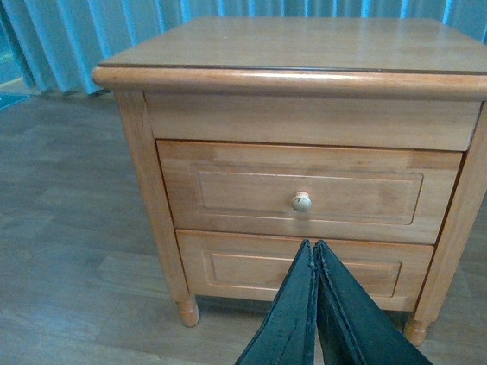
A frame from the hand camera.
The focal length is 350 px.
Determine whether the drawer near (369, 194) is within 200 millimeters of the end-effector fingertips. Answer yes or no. no
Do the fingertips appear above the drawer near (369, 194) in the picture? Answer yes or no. no
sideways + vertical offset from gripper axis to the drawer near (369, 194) 109 millimeters to the right, 176 millimeters down
